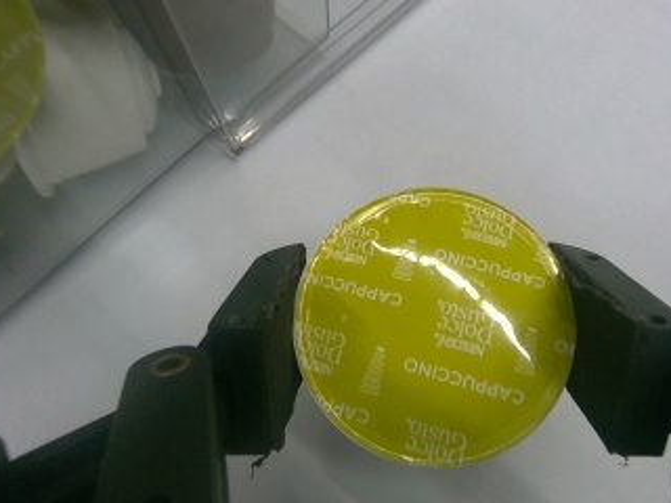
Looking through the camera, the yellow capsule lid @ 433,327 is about 3 inches away.
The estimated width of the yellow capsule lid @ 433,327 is 2 inches.
